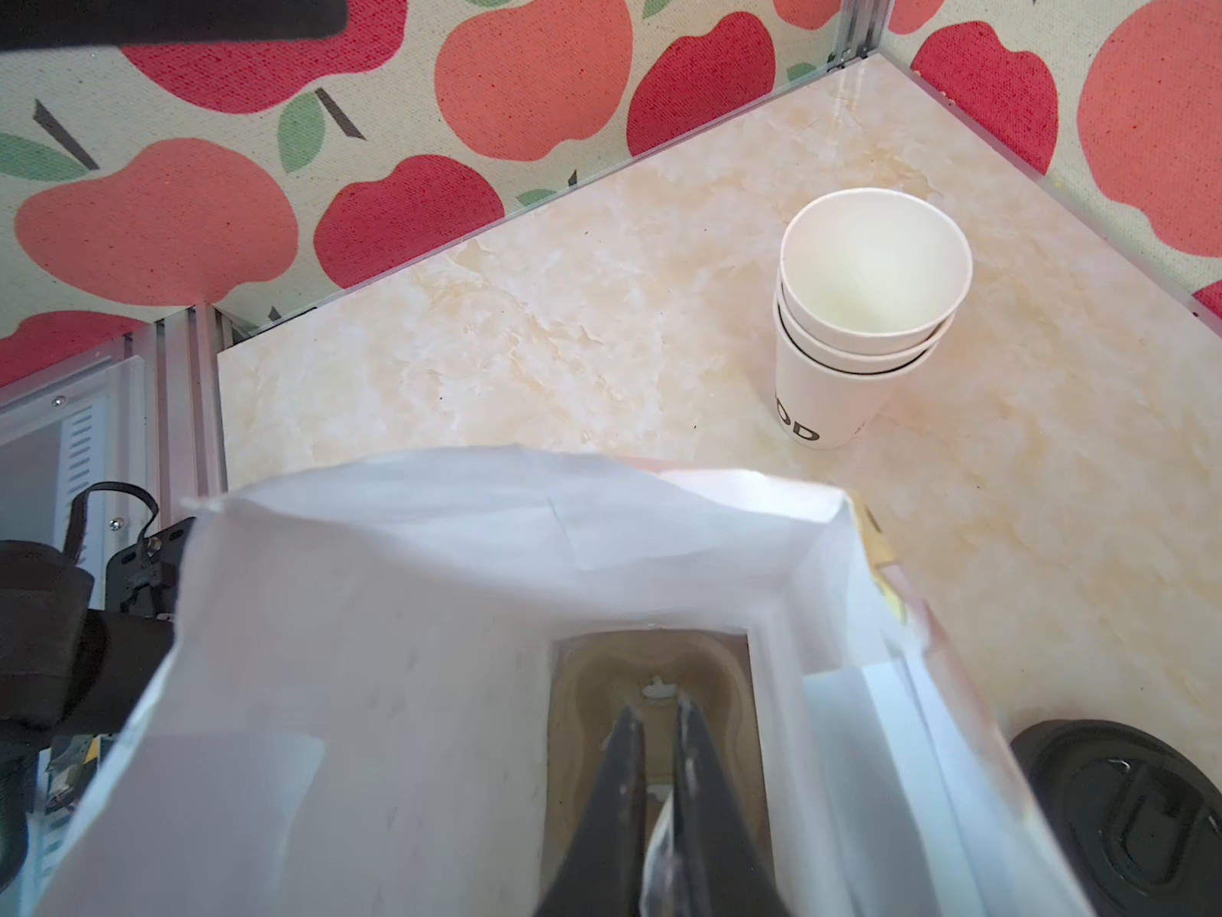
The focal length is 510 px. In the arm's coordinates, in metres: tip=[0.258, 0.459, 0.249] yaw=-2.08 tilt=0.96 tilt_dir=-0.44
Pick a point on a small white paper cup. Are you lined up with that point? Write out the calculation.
Small white paper cup: pixel (874, 275)
Spot straight below the gripper: (690, 725)
Gap right in the picture ≈ 0.118 m
Gap up in the picture ≈ 0.215 m
Picture right, in the arm's axes = (cos(yaw), sin(yaw)) = (cos(-2.08), sin(-2.08)) = (-0.487, -0.873)
Picture up, in the arm's axes = (-sin(yaw), cos(yaw)) = (0.873, -0.487)
Move = gap right × picture right + gap up × picture up = 0.118 × (-0.487, -0.873) + 0.215 × (0.873, -0.487) = (0.130, -0.208) m
New position = tip + move = (0.258, 0.459) + (0.130, -0.208) = (0.388, 0.251) m
Length of the move = √(0.130² + (-0.208)²) = 0.245 m
Lined up (within 0.02 m)? 0.245 ≥ 0.02, so no
